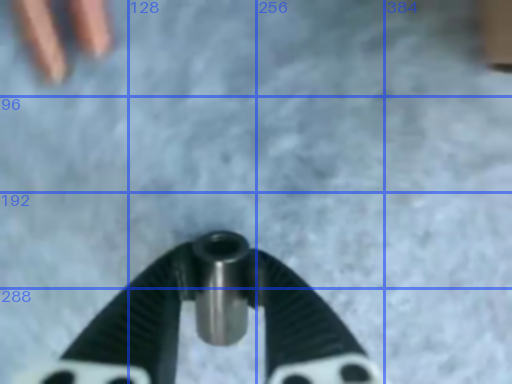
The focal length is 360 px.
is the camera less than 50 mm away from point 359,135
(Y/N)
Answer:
N
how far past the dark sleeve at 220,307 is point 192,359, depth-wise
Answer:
34 mm
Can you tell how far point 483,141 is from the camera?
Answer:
125 mm
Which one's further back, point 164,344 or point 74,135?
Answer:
point 74,135
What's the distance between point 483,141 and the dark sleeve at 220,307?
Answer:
105 mm
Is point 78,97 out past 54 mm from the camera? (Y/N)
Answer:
Y
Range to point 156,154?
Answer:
113 mm
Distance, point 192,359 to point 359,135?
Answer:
110 mm
